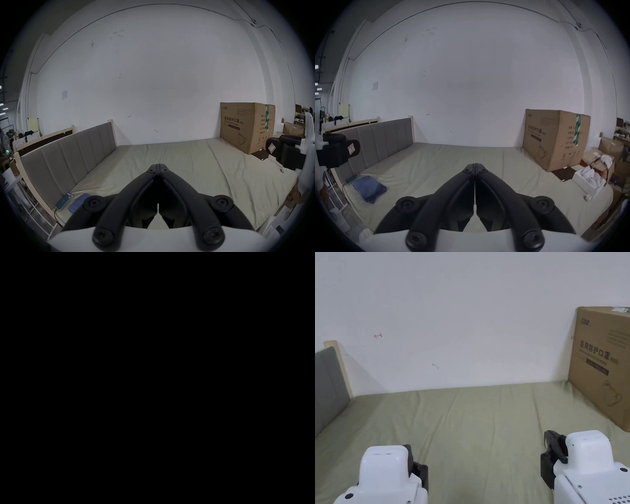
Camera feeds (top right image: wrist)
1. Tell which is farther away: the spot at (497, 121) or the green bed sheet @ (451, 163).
That's the spot at (497, 121).
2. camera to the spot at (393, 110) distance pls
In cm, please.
Roughly 123.0 cm from the viewpoint.
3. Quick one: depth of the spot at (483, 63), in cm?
It's 103.9 cm away.
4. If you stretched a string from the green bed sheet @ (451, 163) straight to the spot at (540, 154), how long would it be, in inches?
Approximately 31.8 in.
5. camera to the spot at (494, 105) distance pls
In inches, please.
I'd estimate 44.1 in.
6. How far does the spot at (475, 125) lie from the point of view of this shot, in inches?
46.2 in, roughly.
